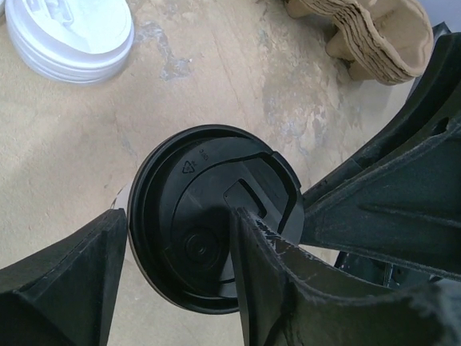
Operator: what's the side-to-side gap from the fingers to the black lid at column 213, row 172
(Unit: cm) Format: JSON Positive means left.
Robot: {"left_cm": -1.5}
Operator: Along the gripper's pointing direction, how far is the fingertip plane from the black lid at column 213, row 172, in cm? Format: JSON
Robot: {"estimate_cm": 1.4}
